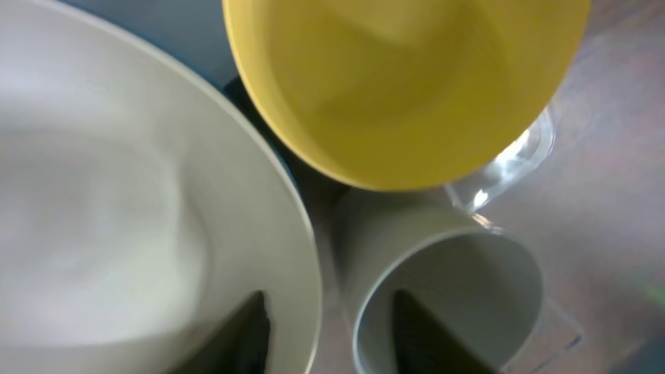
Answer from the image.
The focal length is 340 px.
[request] How far across, left or right, is the white bowl at 156,228 from the jaws?
[reply] 8.0 cm to the left
[request] How far forward must the end effector still travel before its fingertips come level with the white bowl at 156,228?
[reply] 5.7 cm
